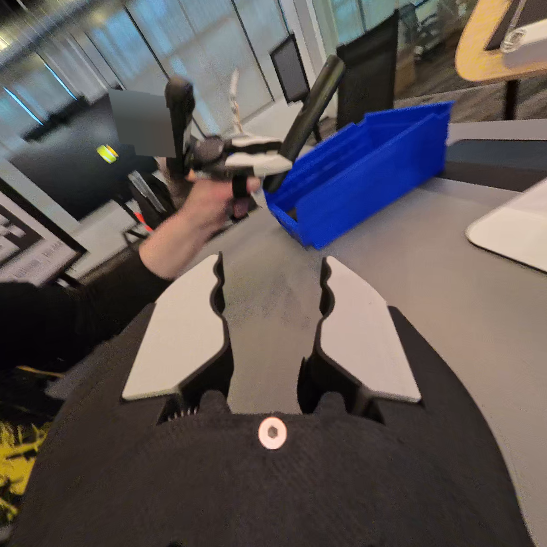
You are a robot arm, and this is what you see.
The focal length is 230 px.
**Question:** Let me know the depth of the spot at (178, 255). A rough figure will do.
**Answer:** about 15 inches

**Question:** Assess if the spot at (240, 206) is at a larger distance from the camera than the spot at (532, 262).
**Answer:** yep

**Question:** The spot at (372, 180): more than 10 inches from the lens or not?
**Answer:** yep

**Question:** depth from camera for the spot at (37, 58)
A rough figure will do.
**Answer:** about 131 inches

